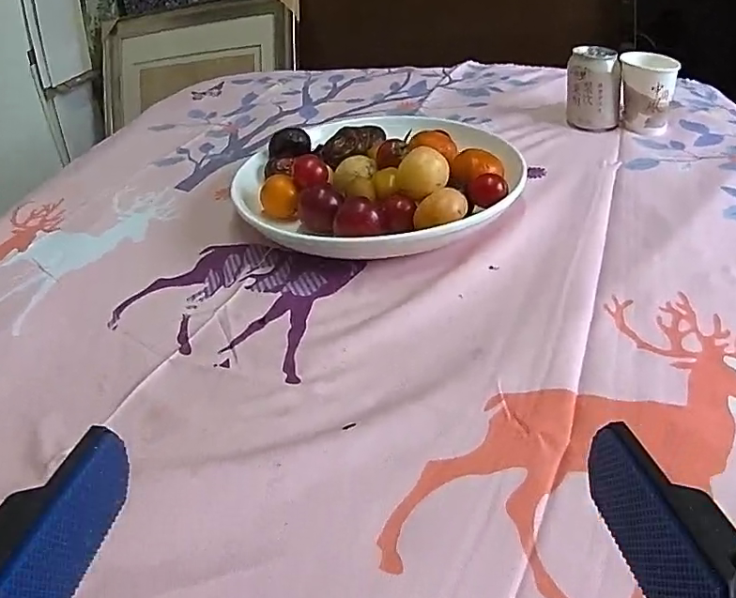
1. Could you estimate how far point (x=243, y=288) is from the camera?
16.9 inches
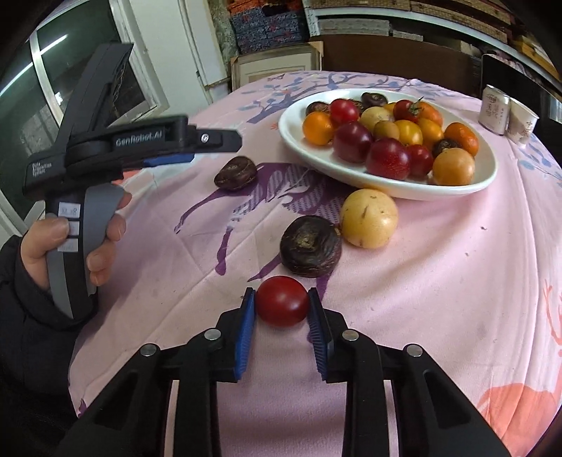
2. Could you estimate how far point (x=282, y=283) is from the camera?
4.5 inches
